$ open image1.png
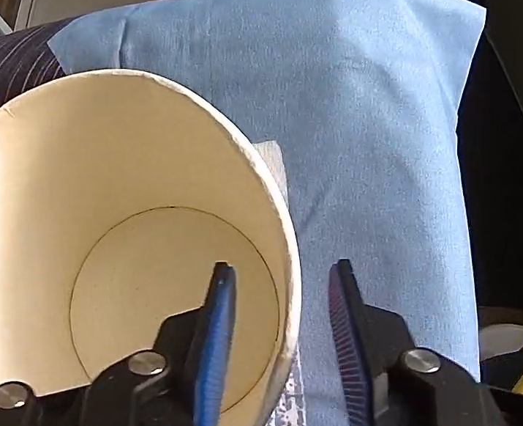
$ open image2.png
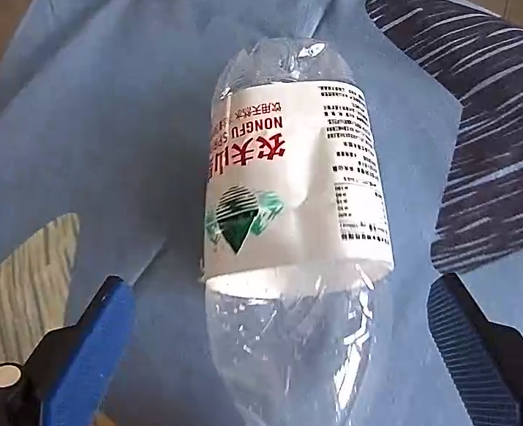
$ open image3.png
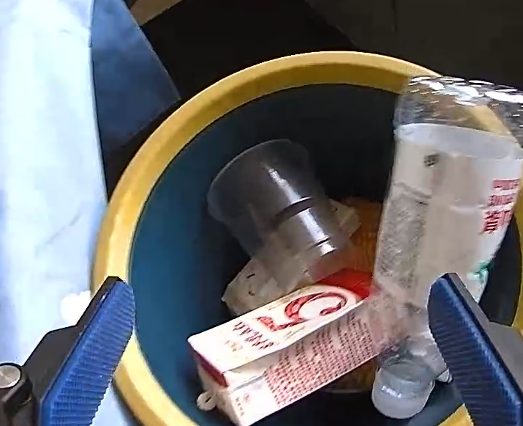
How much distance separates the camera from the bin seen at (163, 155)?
About 25.1 cm.
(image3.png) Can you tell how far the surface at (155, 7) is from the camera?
About 135.5 cm.
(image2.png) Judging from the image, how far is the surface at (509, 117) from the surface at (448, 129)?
About 3.1 cm.
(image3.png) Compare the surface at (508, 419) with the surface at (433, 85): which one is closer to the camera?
The surface at (508, 419).
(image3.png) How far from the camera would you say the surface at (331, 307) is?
About 22.8 cm.
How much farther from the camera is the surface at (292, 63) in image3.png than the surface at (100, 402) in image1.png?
17.4 cm.
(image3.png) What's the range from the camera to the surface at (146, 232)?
About 25.3 cm.
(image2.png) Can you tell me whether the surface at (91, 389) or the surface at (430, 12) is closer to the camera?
The surface at (91, 389).
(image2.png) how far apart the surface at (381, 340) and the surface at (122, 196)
About 13.8 cm.
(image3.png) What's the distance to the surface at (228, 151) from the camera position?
About 27.7 cm.
